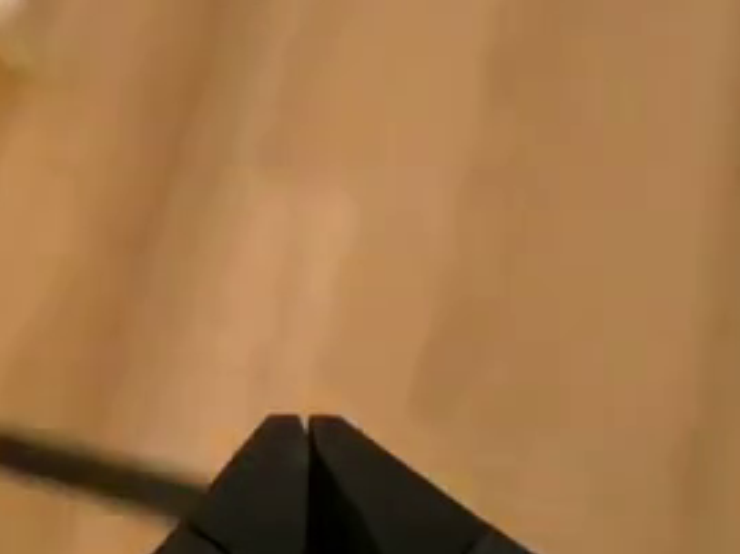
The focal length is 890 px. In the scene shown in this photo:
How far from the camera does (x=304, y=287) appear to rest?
0.349m

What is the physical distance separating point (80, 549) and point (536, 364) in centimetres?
20.0

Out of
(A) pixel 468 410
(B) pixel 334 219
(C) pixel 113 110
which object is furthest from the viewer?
(C) pixel 113 110

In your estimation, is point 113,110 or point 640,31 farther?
point 113,110

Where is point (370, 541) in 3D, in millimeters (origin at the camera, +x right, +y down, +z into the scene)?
(0, 22, 74)

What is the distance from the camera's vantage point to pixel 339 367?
1.113 ft

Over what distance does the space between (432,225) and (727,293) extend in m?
0.134

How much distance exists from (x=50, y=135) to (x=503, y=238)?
22.1 centimetres

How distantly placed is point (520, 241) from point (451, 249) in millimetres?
26

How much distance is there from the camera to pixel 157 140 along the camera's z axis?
41.7 cm

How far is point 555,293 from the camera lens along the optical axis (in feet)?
1.155

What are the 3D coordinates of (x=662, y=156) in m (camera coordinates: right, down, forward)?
(0.111, -0.046, 0.372)

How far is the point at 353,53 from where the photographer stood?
1.260 ft

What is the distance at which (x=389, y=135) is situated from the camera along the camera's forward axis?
0.372m

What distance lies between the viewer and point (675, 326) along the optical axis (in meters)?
0.350

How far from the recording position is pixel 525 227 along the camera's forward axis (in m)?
0.360

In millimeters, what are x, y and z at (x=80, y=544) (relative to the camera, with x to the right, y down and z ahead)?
(-122, 113, 355)

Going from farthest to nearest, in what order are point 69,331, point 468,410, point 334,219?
point 69,331 > point 334,219 > point 468,410

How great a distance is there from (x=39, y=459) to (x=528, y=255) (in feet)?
0.726

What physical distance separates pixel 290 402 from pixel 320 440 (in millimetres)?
240

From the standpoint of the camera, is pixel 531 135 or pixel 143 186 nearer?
pixel 531 135

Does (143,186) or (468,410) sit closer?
(468,410)

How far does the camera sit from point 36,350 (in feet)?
1.251
